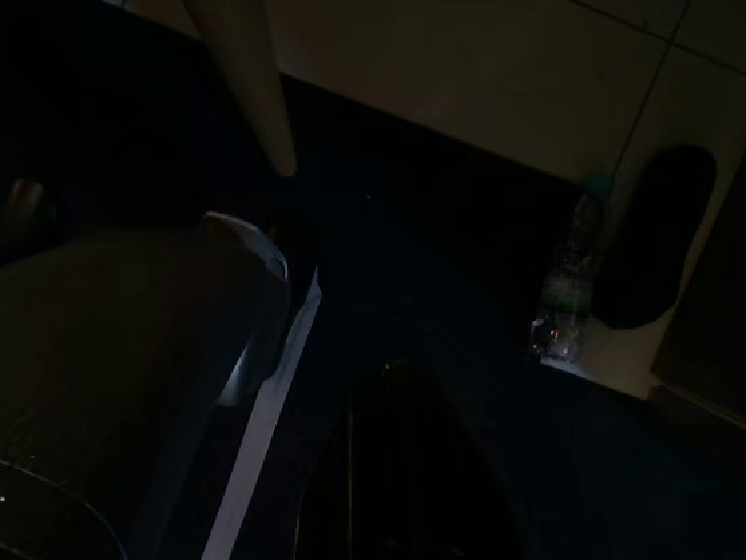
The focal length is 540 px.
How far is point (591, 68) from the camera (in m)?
0.57
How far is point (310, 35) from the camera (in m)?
0.55
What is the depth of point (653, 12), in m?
0.56
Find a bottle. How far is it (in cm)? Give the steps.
Position in the image: (568, 285)
Edge pixels: (552, 359), (592, 177)
Size in pixels = sqrt((592 - 552)**2 + (359 - 177)**2) = 186 px
Real size ~ 19.9 cm
Distance = focal length * real size / size in pixels = 540 * 19.9 / 186 = 57.8 cm
